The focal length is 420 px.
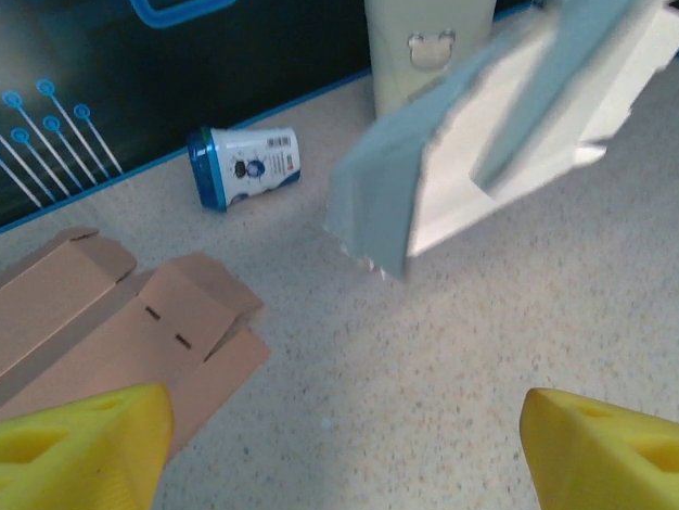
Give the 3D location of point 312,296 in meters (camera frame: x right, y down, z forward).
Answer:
(-0.025, 0.039, 0.401)

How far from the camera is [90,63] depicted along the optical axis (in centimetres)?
48.6

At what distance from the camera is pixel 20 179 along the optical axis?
0.523 m

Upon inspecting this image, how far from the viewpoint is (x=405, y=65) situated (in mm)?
439

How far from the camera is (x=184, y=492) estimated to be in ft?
1.004

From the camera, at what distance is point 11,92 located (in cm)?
46.5

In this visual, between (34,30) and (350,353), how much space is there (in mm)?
470

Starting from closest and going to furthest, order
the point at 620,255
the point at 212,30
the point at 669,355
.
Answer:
the point at 669,355 → the point at 620,255 → the point at 212,30

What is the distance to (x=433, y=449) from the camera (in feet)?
0.995

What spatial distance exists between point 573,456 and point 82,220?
1.874 ft

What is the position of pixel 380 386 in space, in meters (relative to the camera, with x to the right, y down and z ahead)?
(0.033, 0.105, 0.338)

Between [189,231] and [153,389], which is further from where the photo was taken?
[189,231]

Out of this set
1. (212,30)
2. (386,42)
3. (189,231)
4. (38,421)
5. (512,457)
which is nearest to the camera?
(38,421)

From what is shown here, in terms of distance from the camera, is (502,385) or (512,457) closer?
(512,457)

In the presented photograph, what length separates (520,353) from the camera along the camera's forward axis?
1.115 feet

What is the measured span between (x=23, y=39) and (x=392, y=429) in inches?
21.02

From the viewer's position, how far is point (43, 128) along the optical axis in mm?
502

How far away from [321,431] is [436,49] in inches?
14.71

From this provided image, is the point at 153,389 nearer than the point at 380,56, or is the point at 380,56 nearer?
the point at 153,389

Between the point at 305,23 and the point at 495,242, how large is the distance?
0.406 metres

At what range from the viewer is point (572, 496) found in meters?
0.074

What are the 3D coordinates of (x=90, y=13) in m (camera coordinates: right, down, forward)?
(-0.272, -0.264, 0.457)

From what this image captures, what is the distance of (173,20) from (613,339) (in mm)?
570
